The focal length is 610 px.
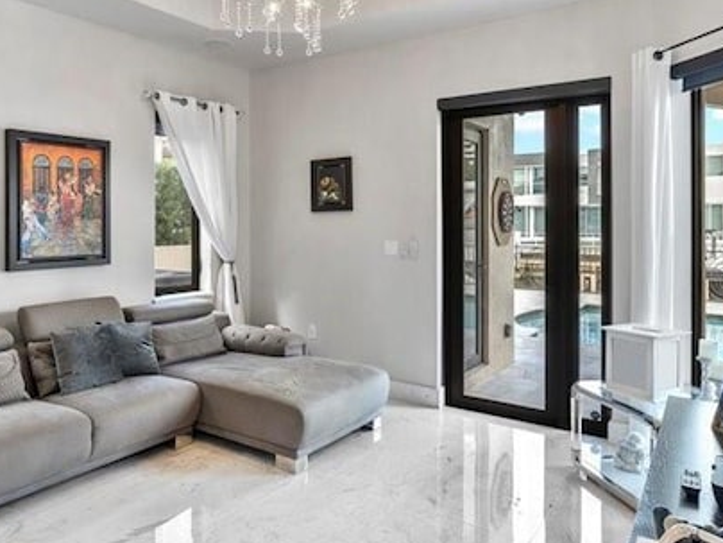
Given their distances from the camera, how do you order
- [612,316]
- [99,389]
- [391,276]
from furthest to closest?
[391,276]
[612,316]
[99,389]

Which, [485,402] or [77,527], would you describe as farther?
[485,402]

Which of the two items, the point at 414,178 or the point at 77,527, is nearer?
the point at 77,527

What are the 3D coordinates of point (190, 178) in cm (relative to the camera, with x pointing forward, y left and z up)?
(481, 141, 77)

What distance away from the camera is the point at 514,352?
475 centimetres

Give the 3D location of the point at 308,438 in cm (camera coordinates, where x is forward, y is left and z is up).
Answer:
(354, 31, -93)

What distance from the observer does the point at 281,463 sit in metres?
3.57

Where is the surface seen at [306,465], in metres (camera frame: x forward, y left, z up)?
(3.62, 0.33, -1.11)

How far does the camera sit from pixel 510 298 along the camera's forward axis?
472 centimetres

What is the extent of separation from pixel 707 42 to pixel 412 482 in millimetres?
2833

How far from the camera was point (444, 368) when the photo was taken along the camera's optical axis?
192 inches

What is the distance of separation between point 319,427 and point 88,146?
250 centimetres

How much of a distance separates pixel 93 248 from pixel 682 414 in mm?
3612

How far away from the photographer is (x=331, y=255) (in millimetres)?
5215

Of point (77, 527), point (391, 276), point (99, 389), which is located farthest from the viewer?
point (391, 276)

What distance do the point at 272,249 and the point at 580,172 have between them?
105 inches

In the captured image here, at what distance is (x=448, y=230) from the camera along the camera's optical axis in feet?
15.7

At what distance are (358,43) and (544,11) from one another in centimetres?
141

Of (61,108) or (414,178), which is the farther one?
(414,178)

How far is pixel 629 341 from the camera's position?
3580mm

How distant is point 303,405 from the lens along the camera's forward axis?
3.52m

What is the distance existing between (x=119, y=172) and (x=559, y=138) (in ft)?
10.5

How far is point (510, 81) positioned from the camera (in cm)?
434
